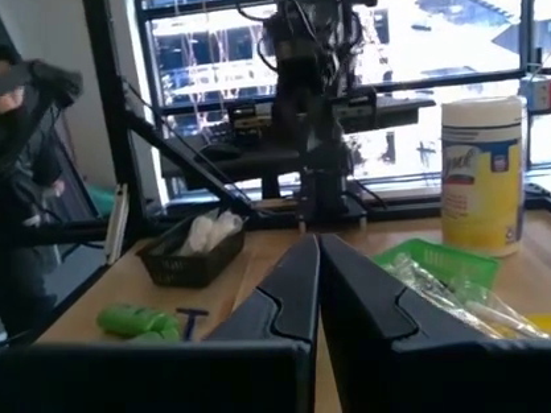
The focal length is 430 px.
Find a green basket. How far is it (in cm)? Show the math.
Position in the image: (451, 263)
Opposite edges: (388, 249), (495, 277)
Span in pixels = sqrt((495 - 388)^2 + (277 - 249)^2) = 111 px
Actual span: about 11.8 cm
Distance from the camera = focal length * actual span / span in pixels = 430 * 11.8 / 111 = 45.7 cm
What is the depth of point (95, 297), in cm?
59.0
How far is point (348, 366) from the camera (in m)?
0.077
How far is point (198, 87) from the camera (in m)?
3.597
